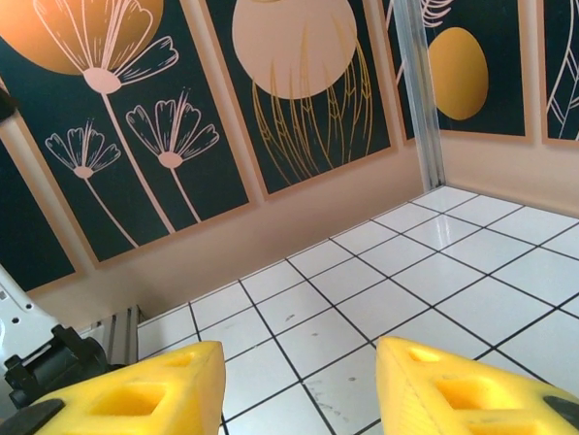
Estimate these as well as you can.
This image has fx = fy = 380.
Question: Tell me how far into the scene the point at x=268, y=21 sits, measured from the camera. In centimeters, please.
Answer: 71.5 cm, roughly.

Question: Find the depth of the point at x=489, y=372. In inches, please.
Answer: Approximately 2.8 in.

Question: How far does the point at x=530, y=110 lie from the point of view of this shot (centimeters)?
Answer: Roughly 64.8 cm from the viewpoint.

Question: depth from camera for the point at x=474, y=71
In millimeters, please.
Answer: Depth: 719 mm.

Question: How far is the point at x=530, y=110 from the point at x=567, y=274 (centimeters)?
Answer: Looks like 30.5 cm.

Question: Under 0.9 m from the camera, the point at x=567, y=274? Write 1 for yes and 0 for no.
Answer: 1

